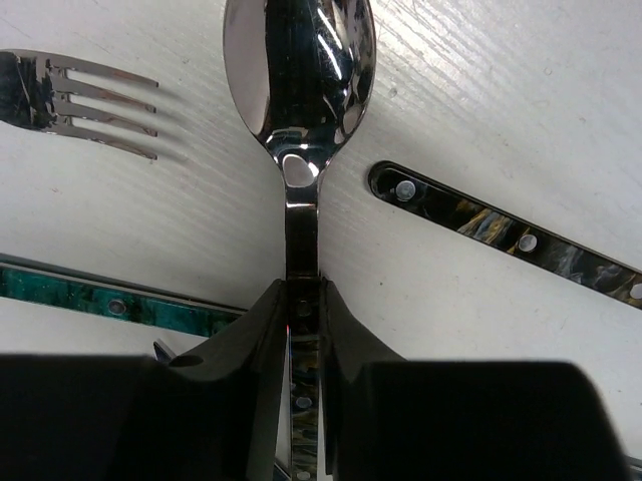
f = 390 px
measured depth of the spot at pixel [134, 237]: 14.2 cm.
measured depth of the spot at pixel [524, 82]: 12.2 cm.
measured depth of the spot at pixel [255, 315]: 10.6 cm.
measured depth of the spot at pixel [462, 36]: 11.7 cm.
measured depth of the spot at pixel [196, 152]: 13.0 cm.
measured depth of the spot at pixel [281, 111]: 11.4 cm.
